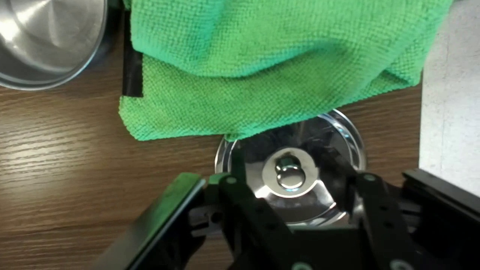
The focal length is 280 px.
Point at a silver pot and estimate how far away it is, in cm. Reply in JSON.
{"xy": [57, 32], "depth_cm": 17.3}
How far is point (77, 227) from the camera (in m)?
0.218
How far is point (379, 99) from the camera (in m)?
0.172
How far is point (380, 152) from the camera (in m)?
0.182
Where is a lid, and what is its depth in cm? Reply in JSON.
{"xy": [284, 174], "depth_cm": 12.9}
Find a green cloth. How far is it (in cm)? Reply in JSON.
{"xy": [255, 63], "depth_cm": 14.5}
